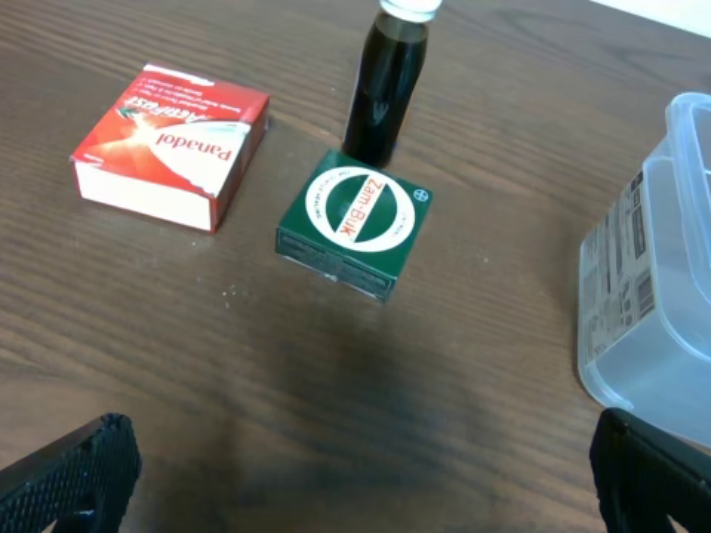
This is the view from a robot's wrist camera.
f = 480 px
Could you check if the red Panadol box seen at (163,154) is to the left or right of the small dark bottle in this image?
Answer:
Left.
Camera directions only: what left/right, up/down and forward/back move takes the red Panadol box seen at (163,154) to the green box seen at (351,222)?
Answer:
9.2 cm to the right, 3.3 cm down, 0.3 cm forward.
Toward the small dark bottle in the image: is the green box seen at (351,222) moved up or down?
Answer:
Up.
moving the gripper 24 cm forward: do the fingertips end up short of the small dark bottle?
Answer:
No.
